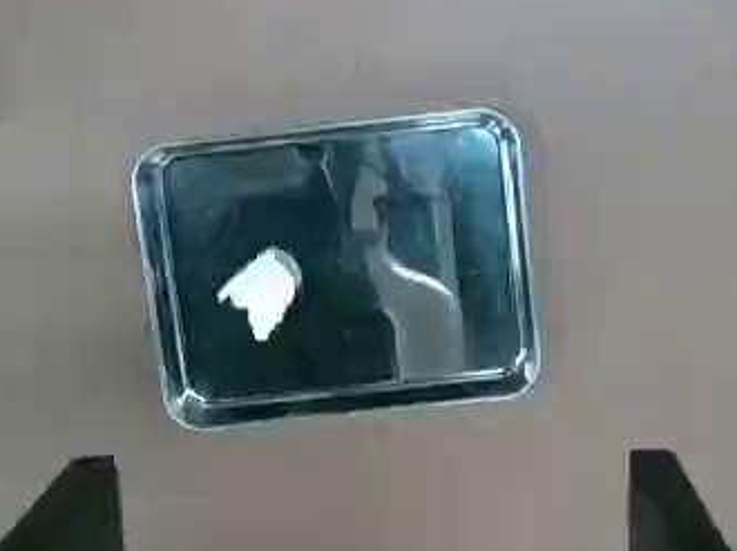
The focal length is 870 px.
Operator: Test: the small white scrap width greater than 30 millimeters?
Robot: Yes.
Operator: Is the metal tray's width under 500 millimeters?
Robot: Yes.
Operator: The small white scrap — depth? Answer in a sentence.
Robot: The camera is 604 millimeters from the small white scrap.
